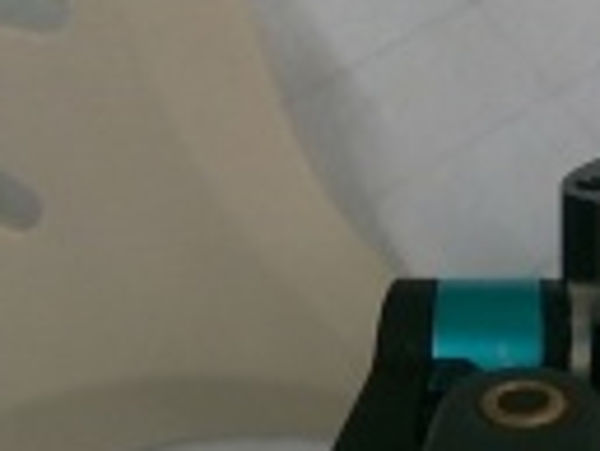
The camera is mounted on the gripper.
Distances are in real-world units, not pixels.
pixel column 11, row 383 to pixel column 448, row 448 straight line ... 7 centimetres
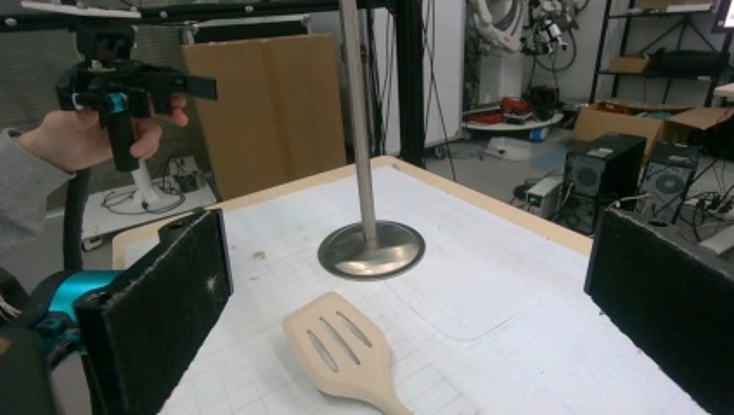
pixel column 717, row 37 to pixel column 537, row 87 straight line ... 113 centimetres
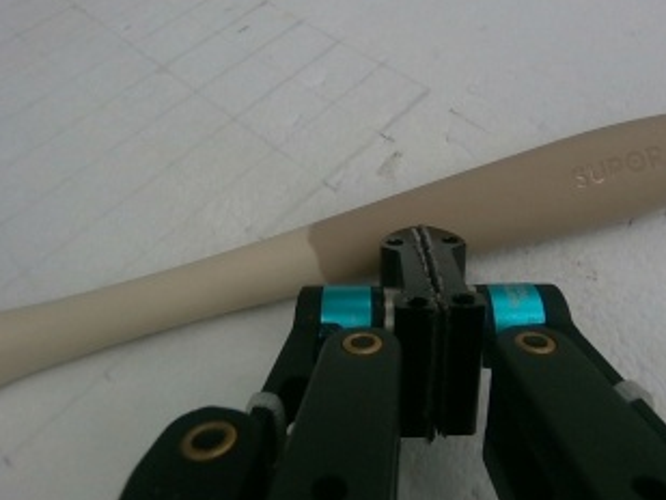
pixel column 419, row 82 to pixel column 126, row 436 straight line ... 13 centimetres
